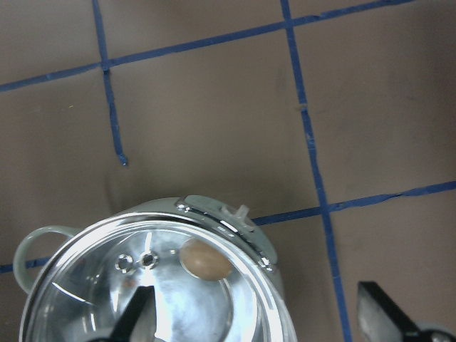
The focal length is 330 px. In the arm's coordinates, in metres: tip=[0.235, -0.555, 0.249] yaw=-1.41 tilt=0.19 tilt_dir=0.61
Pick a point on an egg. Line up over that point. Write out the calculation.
Egg: at (205, 261)
Spot straight below the gripper: (256, 247)
Error right in the picture ~ -0.053 m
Error up in the picture ~ -0.020 m
Picture right, in the arm's axes = (cos(yaw), sin(yaw)) = (cos(-1.41), sin(-1.41)) = (0.160, -0.987)
Picture up, in the arm's axes = (-sin(yaw), cos(yaw)) = (0.987, 0.160)
Move = error right * picture right + error up * picture up = -0.053 * (0.160, -0.987) + (-0.020) * (0.987, 0.160) = (-0.028, 0.049) m
Goal = tip + move = (0.235, -0.555) + (-0.028, 0.049) = (0.207, -0.506) m
Distance to move = sqrt((-0.028)**2 + 0.049**2) = 0.056 m
Lined up before moving (within 0.02 m)? 0.056 >= 0.02, so no
